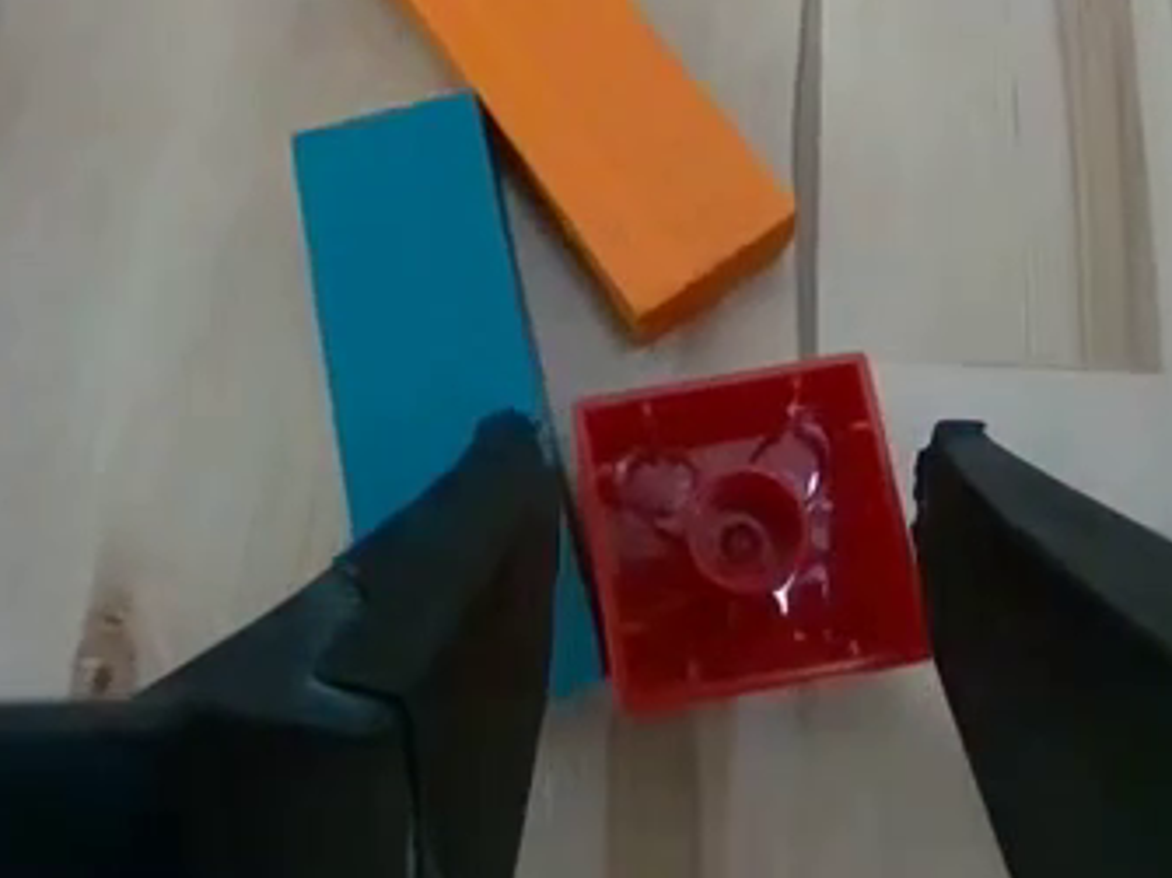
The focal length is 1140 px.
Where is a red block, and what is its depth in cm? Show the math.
Position in the image: (739, 494)
Opposite edges: (716, 378), (775, 687)
Size in pixels = √((775 - 716)² + (687 - 378)²) = 315 px
Actual size ≈ 3.0 cm
Depth = focal length × actual size / size in pixels = 1140 × 3.0 / 315 = 10.9 cm
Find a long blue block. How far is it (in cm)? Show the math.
Position in the image: (411, 264)
Opposite edges: (321, 330), (521, 296)
Size in pixels = √((521 - 321)² + (330 - 296)²) = 203 px
Actual size ≈ 2.4 cm
Depth = focal length × actual size / size in pixels = 1140 × 2.4 / 203 = 13.5 cm
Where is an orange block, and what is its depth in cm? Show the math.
Position in the image: (676, 211)
Opposite edges: (498, 122), (644, 20)
Size in pixels = √((644 - 498)² + (122 - 20)²) = 178 px
Actual size ≈ 2.3 cm
Depth = focal length × actual size / size in pixels = 1140 × 2.3 / 178 = 14.7 cm
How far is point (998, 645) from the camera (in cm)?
8.4
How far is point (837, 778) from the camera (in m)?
0.13
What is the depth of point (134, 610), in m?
0.14
